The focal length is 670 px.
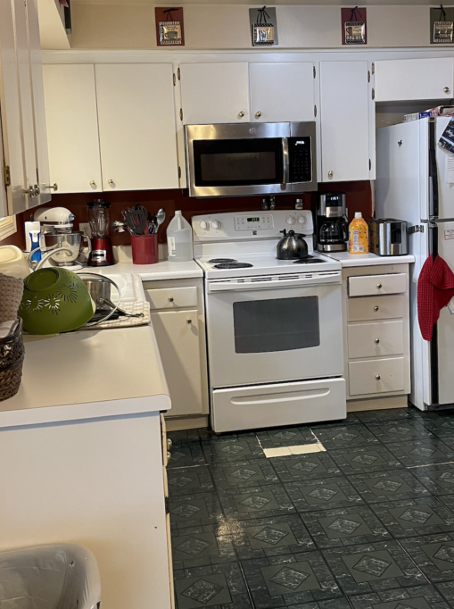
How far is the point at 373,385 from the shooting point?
388 cm

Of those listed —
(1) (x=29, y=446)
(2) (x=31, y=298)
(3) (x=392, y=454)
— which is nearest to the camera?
(1) (x=29, y=446)

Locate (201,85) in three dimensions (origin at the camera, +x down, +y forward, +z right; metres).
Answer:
(-1.25, 3.76, -0.15)

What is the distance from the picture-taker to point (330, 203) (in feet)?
13.3

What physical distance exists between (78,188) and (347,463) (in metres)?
2.06

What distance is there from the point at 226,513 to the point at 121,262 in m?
1.74

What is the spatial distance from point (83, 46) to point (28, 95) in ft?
6.13

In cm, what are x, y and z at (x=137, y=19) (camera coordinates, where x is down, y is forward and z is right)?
(-158, 365, -50)

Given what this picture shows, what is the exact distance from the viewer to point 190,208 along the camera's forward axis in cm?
418

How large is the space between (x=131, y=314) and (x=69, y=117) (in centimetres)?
165

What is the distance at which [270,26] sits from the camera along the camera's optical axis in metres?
3.77

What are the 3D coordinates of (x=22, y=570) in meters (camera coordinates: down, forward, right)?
(0.56, 1.47, -0.43)

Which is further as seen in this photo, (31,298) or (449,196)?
(449,196)

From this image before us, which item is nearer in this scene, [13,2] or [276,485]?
[13,2]

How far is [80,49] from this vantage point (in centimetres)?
363

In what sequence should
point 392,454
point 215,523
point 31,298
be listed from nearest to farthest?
1. point 31,298
2. point 215,523
3. point 392,454

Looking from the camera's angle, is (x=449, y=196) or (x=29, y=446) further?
(x=449, y=196)

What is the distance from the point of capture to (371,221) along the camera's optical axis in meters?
4.09

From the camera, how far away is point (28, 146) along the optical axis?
186cm

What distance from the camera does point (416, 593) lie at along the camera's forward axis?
7.47 ft

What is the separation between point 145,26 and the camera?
12.0 feet

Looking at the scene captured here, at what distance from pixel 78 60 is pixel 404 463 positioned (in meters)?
2.72

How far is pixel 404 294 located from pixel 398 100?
1.18 meters
